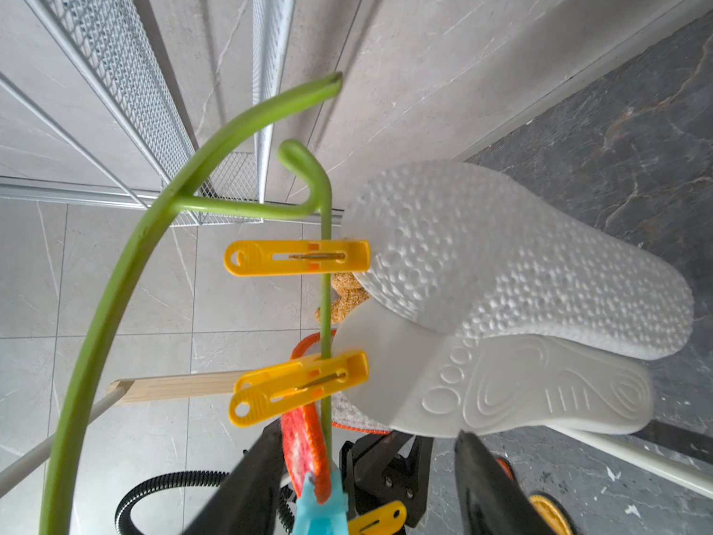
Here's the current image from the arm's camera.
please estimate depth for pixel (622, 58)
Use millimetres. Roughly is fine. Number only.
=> 259
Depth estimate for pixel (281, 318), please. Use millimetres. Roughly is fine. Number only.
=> 825
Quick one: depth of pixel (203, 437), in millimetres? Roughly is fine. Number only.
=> 761
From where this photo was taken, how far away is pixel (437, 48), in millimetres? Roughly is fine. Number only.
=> 290
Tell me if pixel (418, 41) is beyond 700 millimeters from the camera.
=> no
